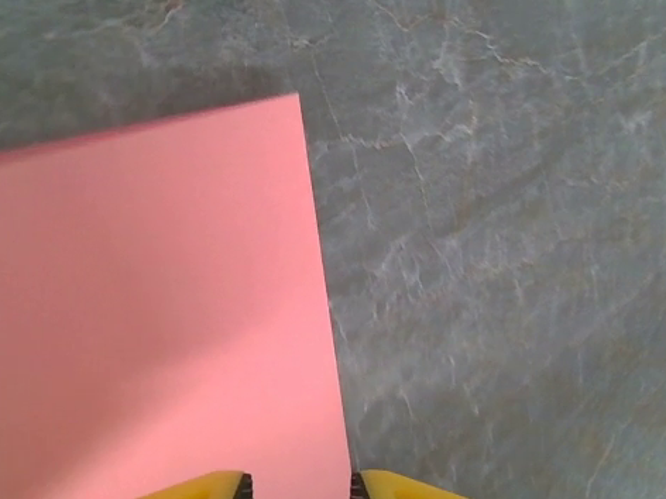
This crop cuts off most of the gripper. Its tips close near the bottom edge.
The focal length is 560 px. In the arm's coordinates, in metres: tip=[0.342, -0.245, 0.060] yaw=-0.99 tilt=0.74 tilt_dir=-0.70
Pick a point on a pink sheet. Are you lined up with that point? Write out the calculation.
Pink sheet: pixel (89, 319)
Where the gripper would land if it went straight down: (184, 413)
Offset right in the image ≈ -0.018 m
Offset up in the image ≈ 0.026 m
Image right, in the arm's axes = (cos(yaw), sin(yaw)) = (cos(-0.99), sin(-0.99)) = (0.549, -0.836)
Image up, in the arm's axes = (-sin(yaw), cos(yaw)) = (0.836, 0.549)
Move = offset right × image right + offset up × image up = -0.018 × (0.549, -0.836) + 0.026 × (0.836, 0.549) = (0.012, 0.029) m
New position = tip + move = (0.342, -0.245) + (0.012, 0.029) = (0.354, -0.216) m
Length of the move = √(0.012² + 0.029²) = 0.031 m
Lined up (within 0.02 m)? 0.031 ≥ 0.02, so no
